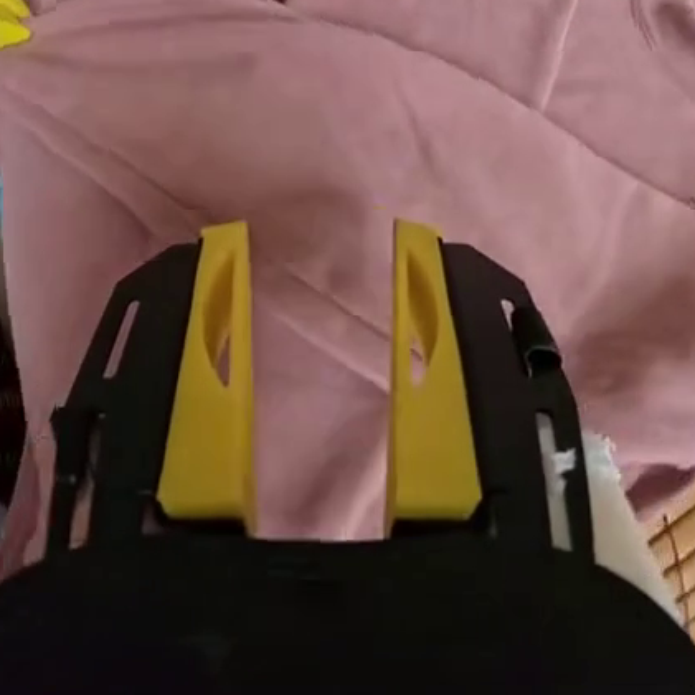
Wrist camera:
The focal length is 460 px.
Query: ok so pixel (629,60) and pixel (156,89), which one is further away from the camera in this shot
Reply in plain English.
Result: It would be pixel (629,60).
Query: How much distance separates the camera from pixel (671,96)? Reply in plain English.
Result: I'd estimate 241 mm.
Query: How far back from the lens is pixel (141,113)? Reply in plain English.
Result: 181 mm from the camera.
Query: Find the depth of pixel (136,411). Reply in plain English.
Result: Depth: 73 mm.
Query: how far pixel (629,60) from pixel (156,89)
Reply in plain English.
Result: The distance is about 305 mm.
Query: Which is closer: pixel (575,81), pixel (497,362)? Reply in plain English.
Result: Pixel (497,362) is in front.
